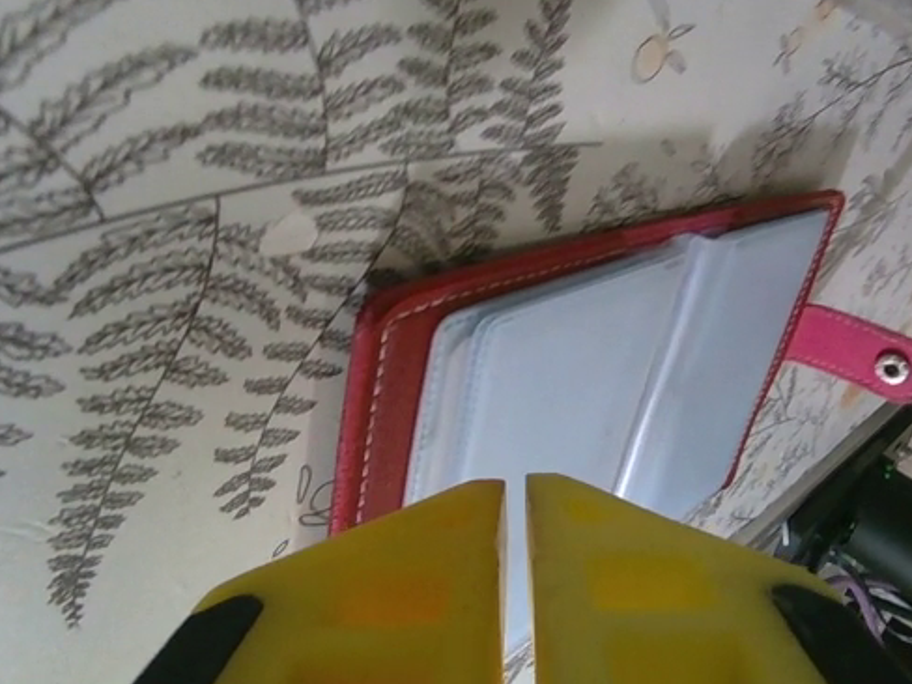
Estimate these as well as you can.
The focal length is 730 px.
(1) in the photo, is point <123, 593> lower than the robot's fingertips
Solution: yes
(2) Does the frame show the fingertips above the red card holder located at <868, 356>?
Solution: no
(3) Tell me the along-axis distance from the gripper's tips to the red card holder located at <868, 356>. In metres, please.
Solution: 0.120 metres
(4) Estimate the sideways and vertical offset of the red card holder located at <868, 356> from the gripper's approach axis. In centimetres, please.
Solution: 11.2 centimetres right and 5.8 centimetres down
